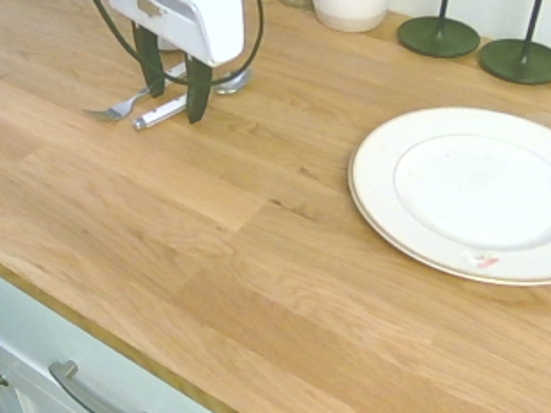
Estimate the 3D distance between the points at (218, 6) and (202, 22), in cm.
2.0
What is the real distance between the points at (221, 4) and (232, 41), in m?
0.04
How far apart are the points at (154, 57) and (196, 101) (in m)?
0.09
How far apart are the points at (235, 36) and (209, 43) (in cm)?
2.9
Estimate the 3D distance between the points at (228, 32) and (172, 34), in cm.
7.4
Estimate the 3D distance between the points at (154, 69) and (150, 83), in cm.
1.7
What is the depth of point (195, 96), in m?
0.72
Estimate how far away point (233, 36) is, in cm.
65.4
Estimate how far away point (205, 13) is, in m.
0.62
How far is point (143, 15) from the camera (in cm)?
72.1
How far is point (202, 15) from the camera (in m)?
0.63
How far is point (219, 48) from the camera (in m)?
0.65
